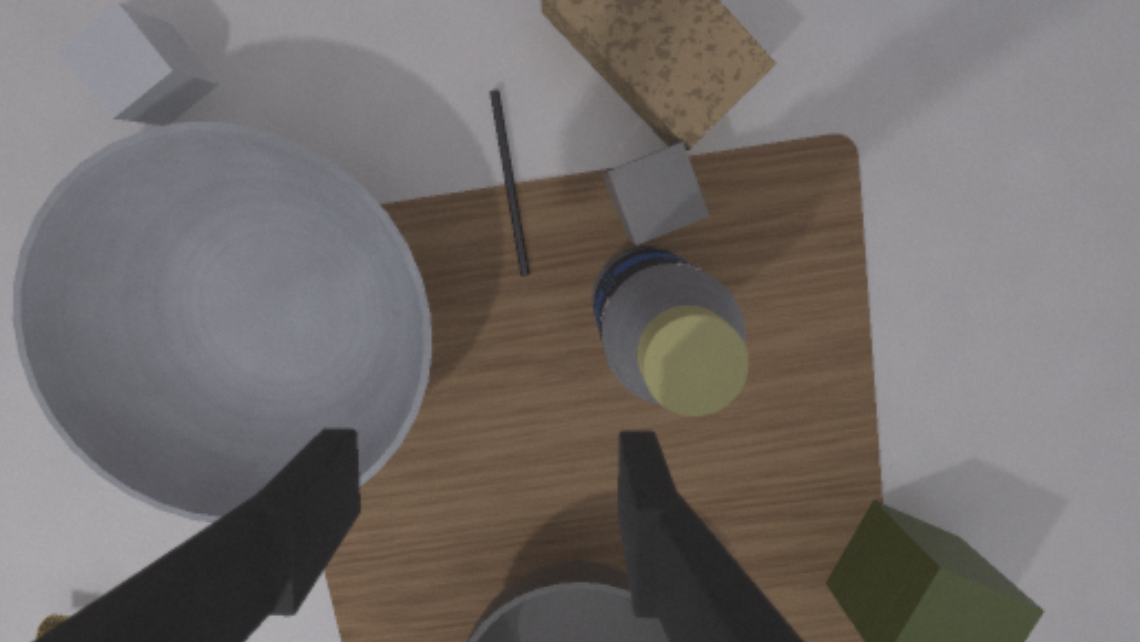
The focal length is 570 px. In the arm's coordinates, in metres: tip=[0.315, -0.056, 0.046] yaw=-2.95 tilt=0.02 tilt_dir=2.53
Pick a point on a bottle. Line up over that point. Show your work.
Bottle: pixel (669, 330)
Where the gripper would land: (519, 346)
Error right in the image ≈ 0.050 m
Error up in the image ≈ 0.032 m
Image right, in the arm's axes = (cos(yaw), sin(yaw)) = (cos(-2.95), sin(-2.95)) = (-0.982, -0.190)
Image up, in the arm's axes = (-sin(yaw), cos(yaw)) = (0.190, -0.982)
Move = error right × image right + error up × image up = 0.050 × (-0.982, -0.190) + 0.032 × (0.190, -0.982) = (-0.043, -0.041) m
Goal = tip + move = (0.315, -0.056) + (-0.043, -0.041) = (0.272, -0.097) m
Distance to move = √((-0.043)² + (-0.041)²) = 0.059 m
Already lined up (within 0.02 m)? 0.059 ≥ 0.02, so no
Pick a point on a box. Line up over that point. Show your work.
Box: pixel (654, 29)
Where the gripper would land: (519, 346)
Error right in the image ≈ 0.055 m
Error up in the image ≈ 0.130 m
Image right, in the arm's axes = (cos(yaw), sin(yaw)) = (cos(-2.95), sin(-2.95)) = (-0.982, -0.190)
Image up, in the arm's axes = (-sin(yaw), cos(yaw)) = (0.190, -0.982)
Move = error right × image right + error up × image up = 0.055 × (-0.982, -0.190) + 0.130 × (0.190, -0.982) = (-0.029, -0.138) m
Goal = tip + move = (0.315, -0.056) + (-0.029, -0.138) = (0.286, -0.194) m
Distance to move = √((-0.029)² + (-0.138)²) = 0.141 m
Already lined up (within 0.02 m)? 0.141 ≥ 0.02, so no
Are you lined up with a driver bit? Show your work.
Driver bit: pixel (510, 182)
Where the gripper would land: (519, 346)
Error right in the image ≈ -0.002 m
Error up in the image ≈ 0.074 m
Image right, in the arm's axes = (cos(yaw), sin(yaw)) = (cos(-2.95), sin(-2.95)) = (-0.982, -0.190)
Image up, in the arm's axes = (-sin(yaw), cos(yaw)) = (0.190, -0.982)
Move = error right × image right + error up × image up = -0.002 × (-0.982, -0.190) + 0.074 × (0.190, -0.982) = (0.016, -0.072) m
Goal = tip + move = (0.315, -0.056) + (0.016, -0.072) = (0.331, -0.128) m
Distance to move = √(0.016² + (-0.072)²) = 0.074 m
Lined up (within 0.02 m)? 0.074 ≥ 0.02, so no
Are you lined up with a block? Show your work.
Block: pixel (656, 193)
Where the gripper would land: (519, 346)
Error right in the image ≈ 0.056 m
Error up in the image ≈ 0.070 m
Image right, in the arm's axes = (cos(yaw), sin(yaw)) = (cos(-2.95), sin(-2.95)) = (-0.982, -0.190)
Image up, in the arm's axes = (-sin(yaw), cos(yaw)) = (0.190, -0.982)
Move = error right × image right + error up × image up = 0.056 × (-0.982, -0.190) + 0.070 × (0.190, -0.982) = (-0.042, -0.079) m
Goal = tip + move = (0.315, -0.056) + (-0.042, -0.079) = (0.273, -0.135) m
Distance to move = √((-0.042)² + (-0.079)²) = 0.089 m
Lined up (within 0.02 m)? 0.089 ≥ 0.02, so no
